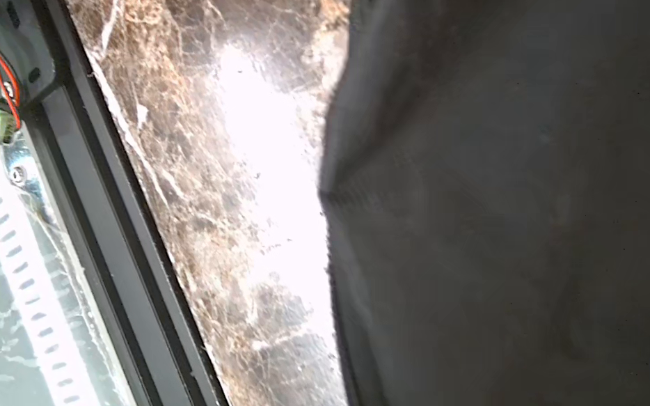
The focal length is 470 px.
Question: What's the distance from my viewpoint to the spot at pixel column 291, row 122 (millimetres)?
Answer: About 218 millimetres.

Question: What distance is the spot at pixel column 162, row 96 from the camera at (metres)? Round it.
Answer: Roughly 0.23 metres from the viewpoint.

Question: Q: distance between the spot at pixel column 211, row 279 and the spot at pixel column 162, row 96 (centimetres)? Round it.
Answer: Straight line: 9 centimetres.

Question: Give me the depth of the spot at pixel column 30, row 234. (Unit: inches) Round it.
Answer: About 11 inches from the camera.

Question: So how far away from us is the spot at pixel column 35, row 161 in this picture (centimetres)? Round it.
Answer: The camera is 26 centimetres from the spot at pixel column 35, row 161.

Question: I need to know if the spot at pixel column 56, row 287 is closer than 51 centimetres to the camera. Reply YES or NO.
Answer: YES

